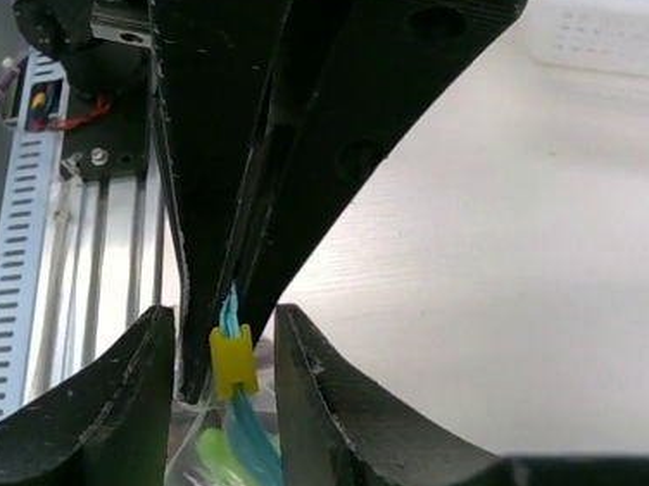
Taking depth into account, what's the distance between pixel [252, 178] and pixel [366, 252]? Use a full sentence.
A straight line from pixel [252, 178] to pixel [366, 252] would be 33.3 centimeters long.

How far from the camera would you say pixel [242, 433] is? Use a full sentence.
The z-distance from the camera to pixel [242, 433] is 14.5 centimeters.

Is it the case that pixel [252, 178] is closer to the camera than pixel [480, 369]? (yes/no)
yes

How far back from pixel [271, 264] is pixel [366, 252] along the optical axis? Use a full sentence.
In this image, pixel [366, 252] is behind pixel [271, 264] by roughly 31.9 centimeters.

From this vantage point, how far off is pixel [152, 264]? Use a full sentence.
The distance between the lens and pixel [152, 264] is 47.1 centimeters.

